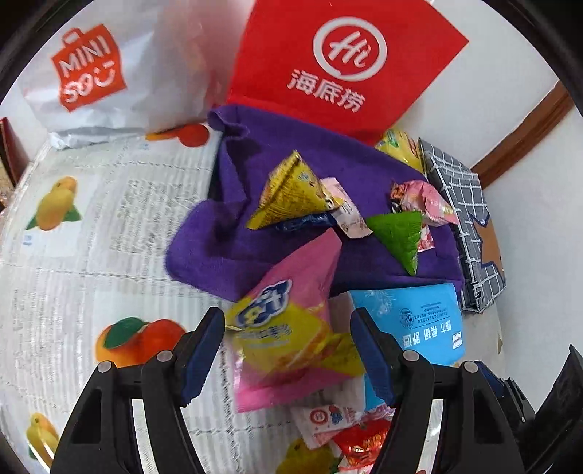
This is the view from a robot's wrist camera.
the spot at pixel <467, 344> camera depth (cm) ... 25.1
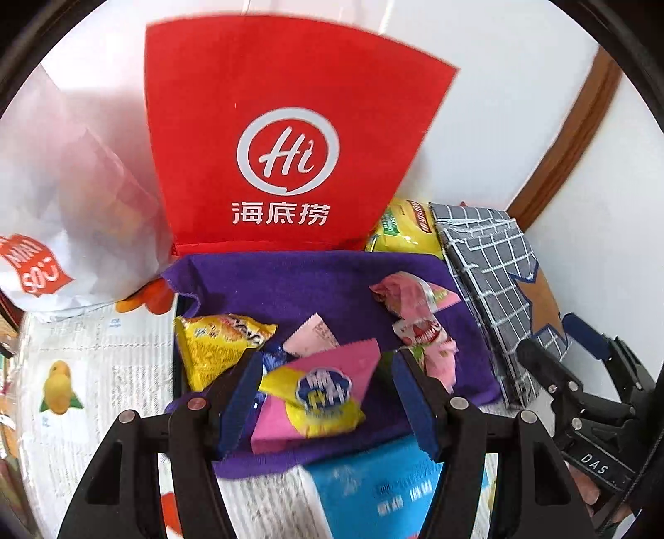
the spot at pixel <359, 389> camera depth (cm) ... 17.1
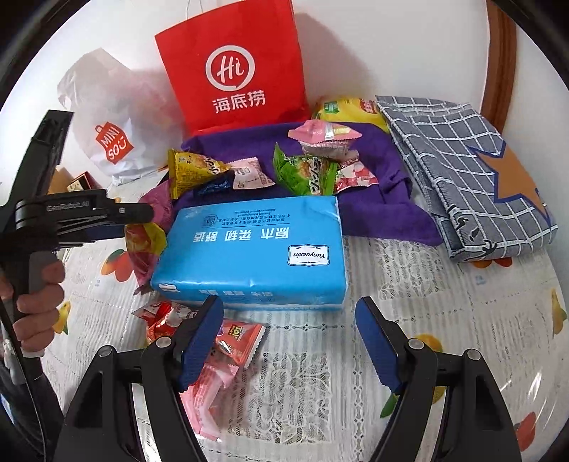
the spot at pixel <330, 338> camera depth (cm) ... 16.2
